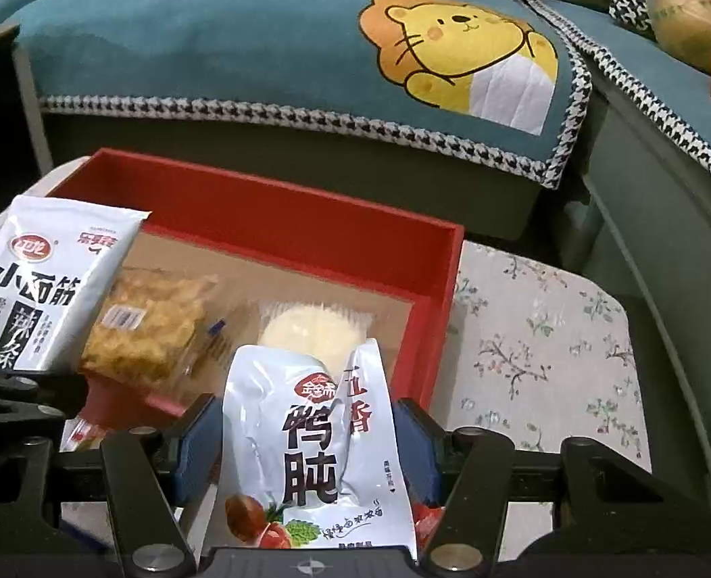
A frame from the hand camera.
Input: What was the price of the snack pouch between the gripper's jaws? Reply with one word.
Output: Unknown
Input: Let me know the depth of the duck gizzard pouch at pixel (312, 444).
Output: 136 millimeters
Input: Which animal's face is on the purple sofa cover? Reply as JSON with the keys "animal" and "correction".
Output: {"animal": "lion", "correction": "the sofa cover is teal, not purple"}
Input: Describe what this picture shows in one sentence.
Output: A black gripper holds a white snack pouch in front of a red box containing other packaged foods, on a floral-patterned surface beside a sofa with a cartoon cover.
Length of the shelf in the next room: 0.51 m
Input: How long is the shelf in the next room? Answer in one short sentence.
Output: The shelf in the next room is 0.51 m long.
